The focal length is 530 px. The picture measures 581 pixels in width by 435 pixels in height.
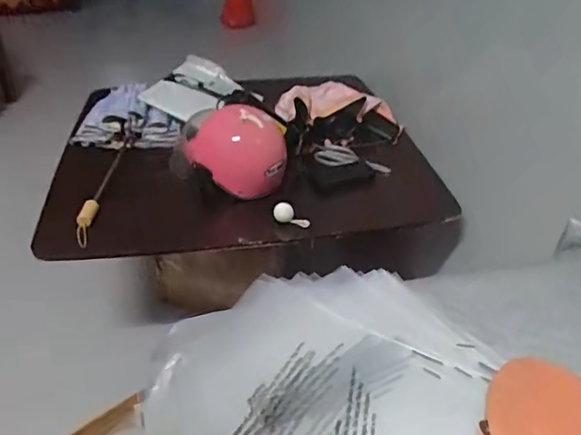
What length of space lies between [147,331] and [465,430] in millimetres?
1220

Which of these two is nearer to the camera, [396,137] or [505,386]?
[505,386]

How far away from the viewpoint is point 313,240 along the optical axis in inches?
47.57

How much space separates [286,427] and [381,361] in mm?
96

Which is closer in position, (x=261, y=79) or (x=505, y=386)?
(x=505, y=386)

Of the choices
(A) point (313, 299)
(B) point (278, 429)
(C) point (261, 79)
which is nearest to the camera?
(B) point (278, 429)

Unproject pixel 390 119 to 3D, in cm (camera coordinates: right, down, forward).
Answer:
(30.9, -30.2, 163.4)

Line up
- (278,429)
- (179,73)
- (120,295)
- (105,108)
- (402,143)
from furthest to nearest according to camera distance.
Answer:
(179,73)
(105,108)
(402,143)
(120,295)
(278,429)

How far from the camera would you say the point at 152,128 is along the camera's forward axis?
1572mm

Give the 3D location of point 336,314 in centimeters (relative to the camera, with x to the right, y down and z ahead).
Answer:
(4.0, 8.3, 45.4)

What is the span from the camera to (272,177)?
1.283m

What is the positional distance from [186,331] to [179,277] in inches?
41.87

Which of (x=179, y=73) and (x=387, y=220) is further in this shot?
(x=179, y=73)

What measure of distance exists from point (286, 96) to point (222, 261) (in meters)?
0.543

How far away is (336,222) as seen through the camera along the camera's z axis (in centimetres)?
119.4

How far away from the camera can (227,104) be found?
1.408 metres

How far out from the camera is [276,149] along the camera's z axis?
47.07 inches

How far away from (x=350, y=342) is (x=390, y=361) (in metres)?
0.036

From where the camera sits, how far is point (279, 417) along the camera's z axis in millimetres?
376

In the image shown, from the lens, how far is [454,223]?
4.178 feet

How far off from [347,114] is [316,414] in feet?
4.364

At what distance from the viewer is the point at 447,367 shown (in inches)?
16.22

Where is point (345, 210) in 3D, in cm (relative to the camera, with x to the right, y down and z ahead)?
(12.6, -1.6, 120.5)
